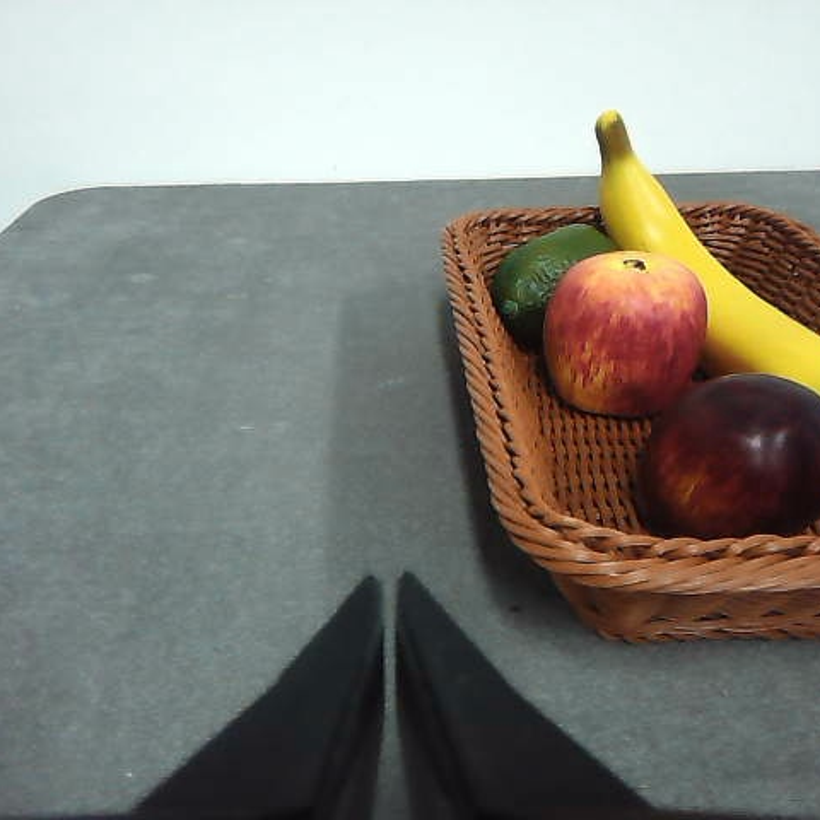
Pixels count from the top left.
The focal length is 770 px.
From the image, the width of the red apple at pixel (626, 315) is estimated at 7 centimetres.
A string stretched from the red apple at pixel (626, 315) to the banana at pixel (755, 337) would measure 7 centimetres.
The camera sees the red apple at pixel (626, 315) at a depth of 32 centimetres.
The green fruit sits 39 centimetres from the camera.
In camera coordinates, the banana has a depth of 34 centimetres.
